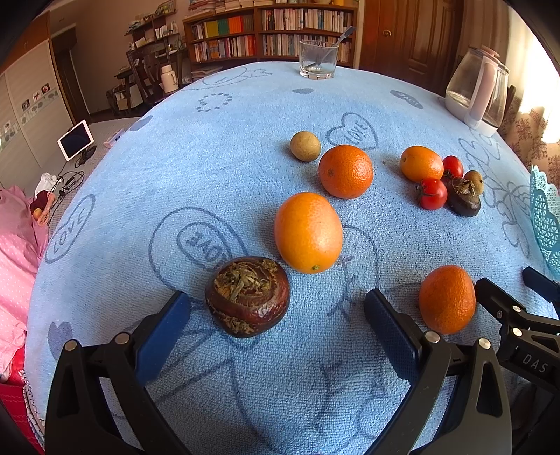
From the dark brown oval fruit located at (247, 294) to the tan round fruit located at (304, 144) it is 5.0 inches.
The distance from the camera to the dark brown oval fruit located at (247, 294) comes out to 3.5 inches.
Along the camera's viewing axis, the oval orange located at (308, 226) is 4.0 inches out.
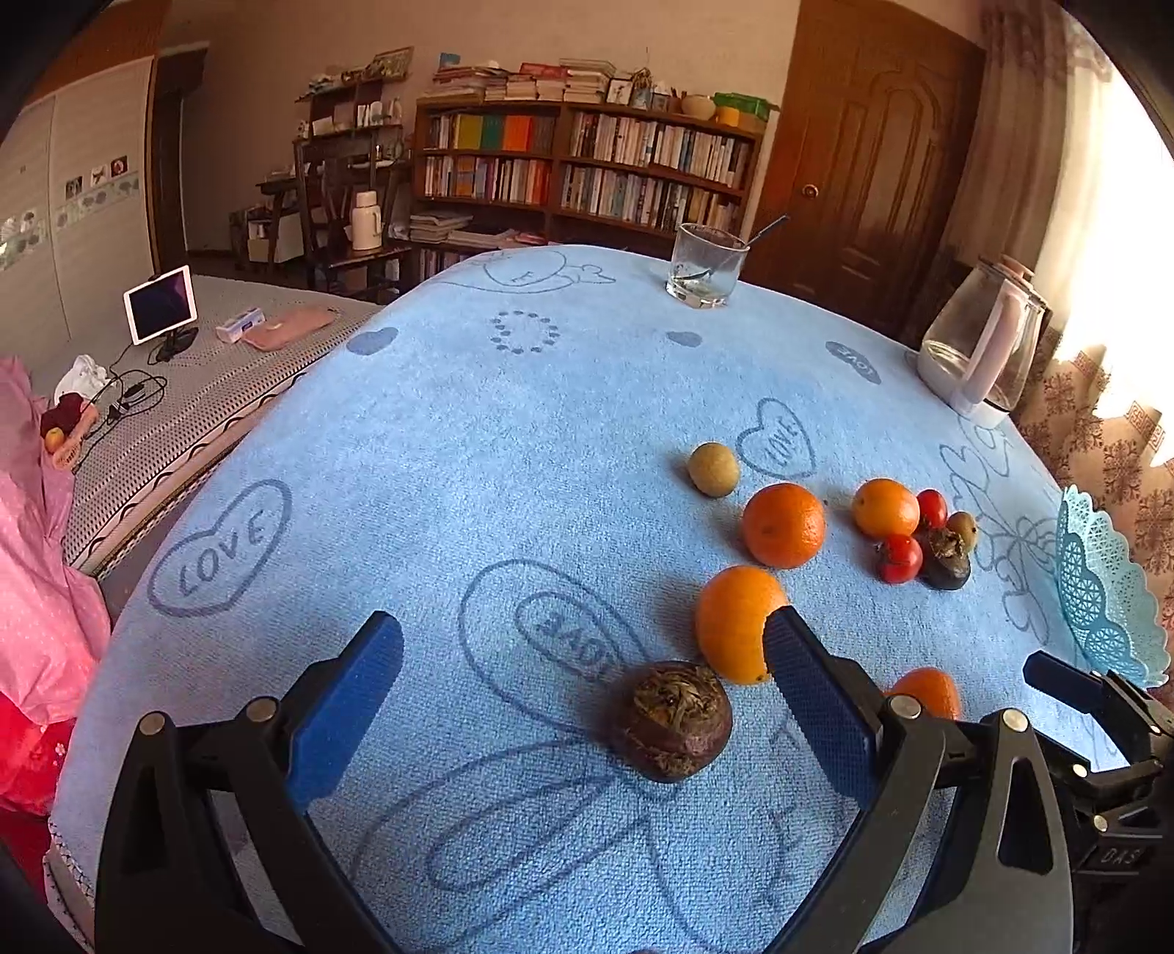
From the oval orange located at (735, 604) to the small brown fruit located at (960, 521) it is 8.1 inches.
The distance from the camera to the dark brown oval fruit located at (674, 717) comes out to 4.6 inches.
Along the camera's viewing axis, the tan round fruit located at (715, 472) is 8.5 inches out.
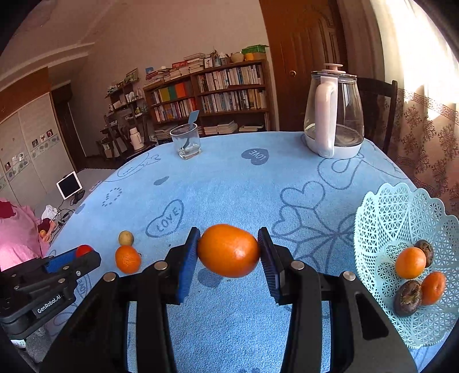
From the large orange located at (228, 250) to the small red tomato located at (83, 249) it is 6.5 inches.
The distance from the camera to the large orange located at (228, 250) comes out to 3.9 inches.
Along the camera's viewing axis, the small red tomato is 5.3 inches out.
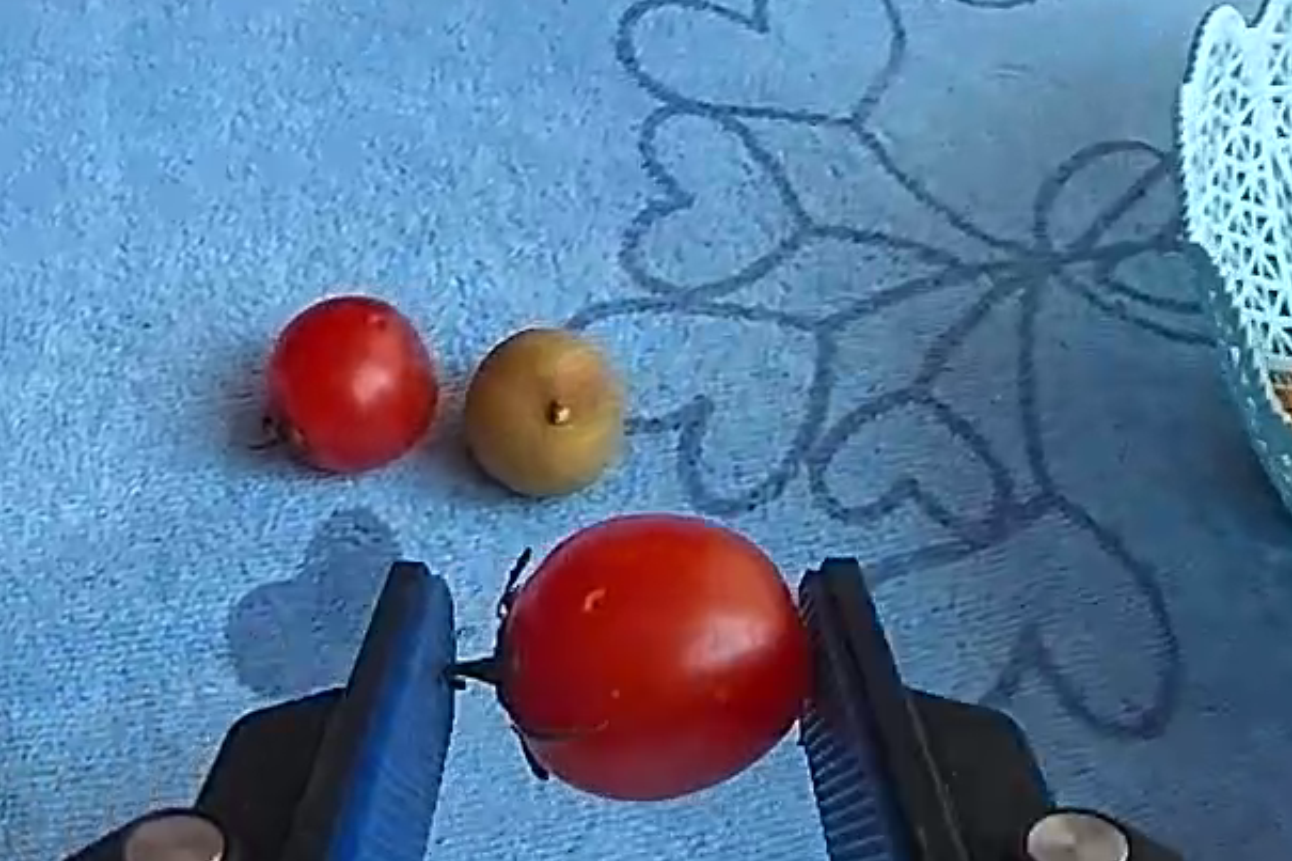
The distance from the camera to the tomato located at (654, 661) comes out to 4.3 inches.
